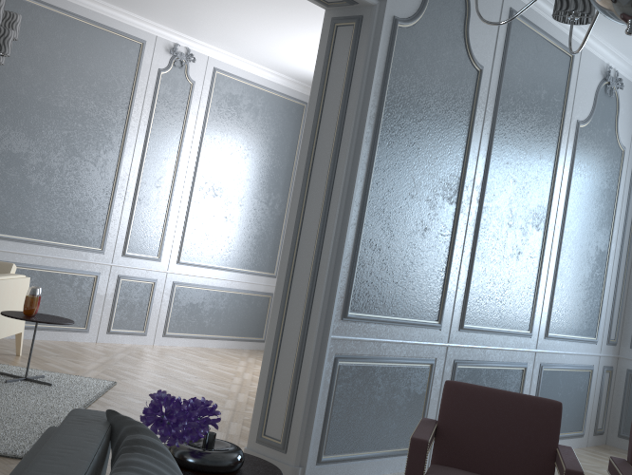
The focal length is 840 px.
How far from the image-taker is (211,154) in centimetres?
789

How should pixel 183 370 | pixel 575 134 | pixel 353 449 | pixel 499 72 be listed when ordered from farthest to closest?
pixel 183 370 → pixel 575 134 → pixel 499 72 → pixel 353 449

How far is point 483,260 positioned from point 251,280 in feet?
13.3

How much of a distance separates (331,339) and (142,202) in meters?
3.97

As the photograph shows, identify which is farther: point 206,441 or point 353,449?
point 353,449

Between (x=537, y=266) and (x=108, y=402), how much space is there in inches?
105

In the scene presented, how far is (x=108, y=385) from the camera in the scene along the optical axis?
17.6 feet

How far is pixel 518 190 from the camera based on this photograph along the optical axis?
4.93m

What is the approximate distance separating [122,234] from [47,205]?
741 millimetres

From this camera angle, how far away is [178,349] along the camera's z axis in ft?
25.2

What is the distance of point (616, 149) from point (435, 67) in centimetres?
232

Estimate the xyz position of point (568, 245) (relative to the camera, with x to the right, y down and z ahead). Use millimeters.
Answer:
(1674, 55, 5492)

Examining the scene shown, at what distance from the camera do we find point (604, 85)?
5659 mm

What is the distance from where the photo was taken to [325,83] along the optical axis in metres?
3.96

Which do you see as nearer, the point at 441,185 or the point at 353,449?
the point at 353,449

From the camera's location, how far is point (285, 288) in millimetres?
3936

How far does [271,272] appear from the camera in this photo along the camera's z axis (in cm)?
864

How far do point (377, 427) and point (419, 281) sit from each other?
0.75 meters

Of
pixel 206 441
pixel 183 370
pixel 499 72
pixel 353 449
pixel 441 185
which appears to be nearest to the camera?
pixel 206 441

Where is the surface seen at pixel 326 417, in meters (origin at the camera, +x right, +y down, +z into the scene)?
(0.05, 0.81, 3.87)

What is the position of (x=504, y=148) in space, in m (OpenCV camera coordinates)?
(1.08, -0.51, 4.76)

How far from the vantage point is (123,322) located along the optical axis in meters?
7.41

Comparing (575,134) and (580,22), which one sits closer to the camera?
(580,22)
